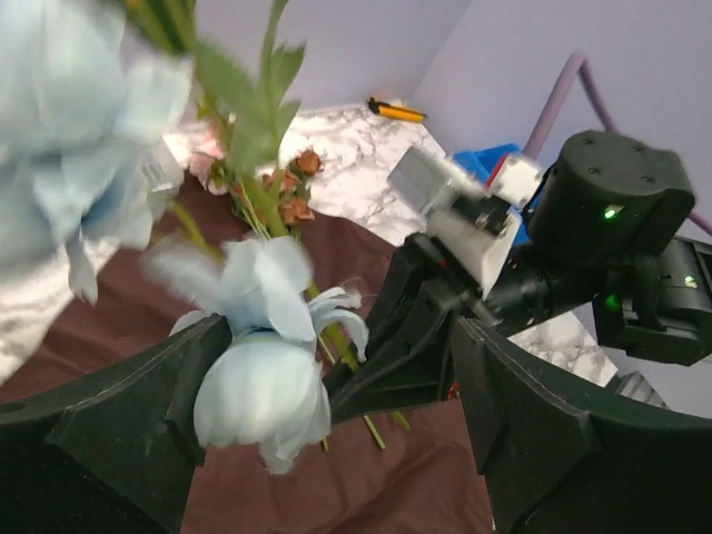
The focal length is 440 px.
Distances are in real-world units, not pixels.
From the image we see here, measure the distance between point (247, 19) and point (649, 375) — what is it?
91.6 cm

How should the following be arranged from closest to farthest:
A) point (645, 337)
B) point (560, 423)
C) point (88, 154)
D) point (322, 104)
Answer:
point (560, 423) < point (88, 154) < point (645, 337) < point (322, 104)

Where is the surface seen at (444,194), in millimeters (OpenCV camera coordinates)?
(41, -38, 211)

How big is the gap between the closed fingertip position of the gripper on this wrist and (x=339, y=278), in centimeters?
49.7

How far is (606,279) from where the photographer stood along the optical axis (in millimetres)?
281

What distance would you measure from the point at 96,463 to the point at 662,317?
0.978 feet

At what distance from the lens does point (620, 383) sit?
80.3 centimetres

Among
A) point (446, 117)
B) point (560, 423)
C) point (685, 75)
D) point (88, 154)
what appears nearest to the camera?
point (560, 423)

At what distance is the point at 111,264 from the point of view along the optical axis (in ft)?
1.68

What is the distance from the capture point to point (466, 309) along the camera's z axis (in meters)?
0.23

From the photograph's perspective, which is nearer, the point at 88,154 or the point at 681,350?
the point at 88,154

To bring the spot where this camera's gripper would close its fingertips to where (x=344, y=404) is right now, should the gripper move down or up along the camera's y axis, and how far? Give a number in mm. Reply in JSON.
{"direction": "down", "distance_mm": 64}

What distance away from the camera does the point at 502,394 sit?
0.10m

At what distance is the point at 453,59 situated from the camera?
90.1 centimetres

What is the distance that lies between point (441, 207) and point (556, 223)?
0.08 m

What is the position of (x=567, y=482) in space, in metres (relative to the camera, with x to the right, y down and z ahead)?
(0.033, 0.034, 0.069)

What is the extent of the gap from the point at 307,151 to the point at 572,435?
2.224 ft

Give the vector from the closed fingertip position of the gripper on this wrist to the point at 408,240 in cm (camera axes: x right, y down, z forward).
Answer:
(3.6, -3.8, 11.2)

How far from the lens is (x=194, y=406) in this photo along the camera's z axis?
117 millimetres

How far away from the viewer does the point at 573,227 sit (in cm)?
24.1

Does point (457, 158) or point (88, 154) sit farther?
point (457, 158)

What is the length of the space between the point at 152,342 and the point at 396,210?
1.507ft

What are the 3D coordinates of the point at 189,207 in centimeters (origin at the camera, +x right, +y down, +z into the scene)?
(-23.4, -9.0, 59.9)

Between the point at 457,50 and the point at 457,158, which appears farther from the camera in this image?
the point at 457,50

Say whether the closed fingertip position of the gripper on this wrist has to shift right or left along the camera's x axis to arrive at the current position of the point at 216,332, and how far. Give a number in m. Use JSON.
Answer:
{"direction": "left", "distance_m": 0.038}

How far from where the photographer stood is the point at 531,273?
10.77 inches

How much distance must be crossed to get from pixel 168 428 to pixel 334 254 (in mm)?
568
